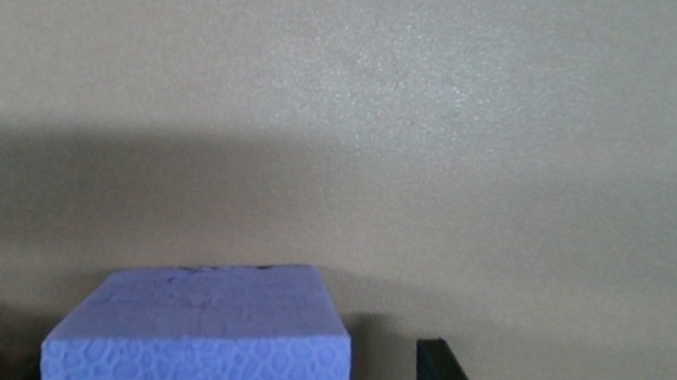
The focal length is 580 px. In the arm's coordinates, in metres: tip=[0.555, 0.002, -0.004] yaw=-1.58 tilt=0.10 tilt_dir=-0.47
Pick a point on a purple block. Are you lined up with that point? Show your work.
Purple block: pixel (197, 377)
Spot straight below the gripper: (250, 349)
Gap right in the picture ~ -0.009 m
Gap up in the picture ~ 0.015 m, after correcting for the viewing angle (in raw pixels, the point is below the landing spot)
Picture right, in the arm's axes = (cos(yaw), sin(yaw)) = (cos(-1.58), sin(-1.58)) = (-0.009, -1.000)
Picture up, in the arm's axes = (-sin(yaw), cos(yaw)) = (1.000, -0.009)
Move = gap right * picture right + gap up * picture up = -0.009 * (-0.009, -1.000) + 0.015 * (1.000, -0.009) = (0.015, 0.009) m
Goal = tip + move = (0.555, 0.002) + (0.015, 0.009) = (0.570, 0.011) m
Distance to move = sqrt(0.015**2 + 0.009**2) = 0.017 m
Lined up (within 0.02 m)? 0.017 < 0.02, so yes
